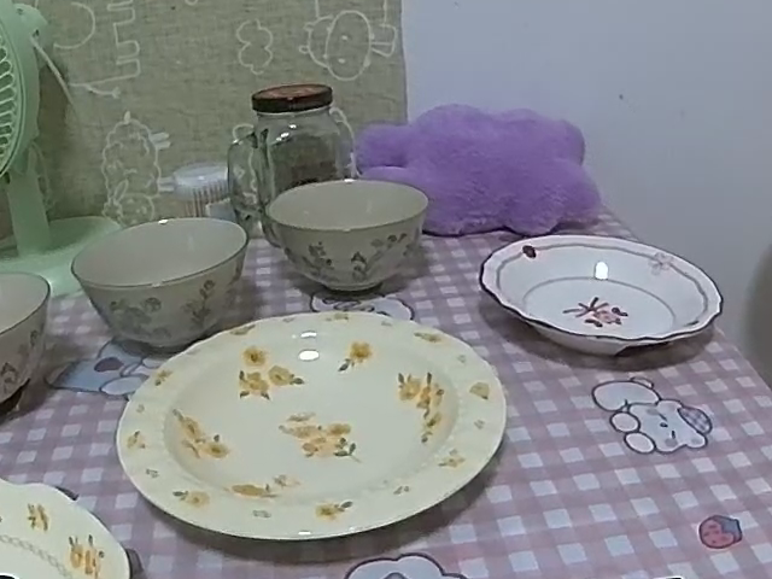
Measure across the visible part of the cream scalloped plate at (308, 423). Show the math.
Real span: about 20.1 cm
Opposite edges: (120, 453), (504, 398)
Span in the image = sqrt((504 - 120)^2 + (453 - 398)^2) = 388 px
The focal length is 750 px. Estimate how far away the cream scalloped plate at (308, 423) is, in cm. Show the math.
Distance from the camera = focal length * real span / span in the image = 750 * 20.1 / 388 = 38.9 cm
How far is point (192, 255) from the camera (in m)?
0.552
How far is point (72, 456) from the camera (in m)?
0.422
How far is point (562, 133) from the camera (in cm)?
66.0
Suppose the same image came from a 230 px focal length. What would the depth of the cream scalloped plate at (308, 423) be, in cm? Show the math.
Distance from the camera = focal length * real span / span in the image = 230 * 20.1 / 388 = 11.9 cm
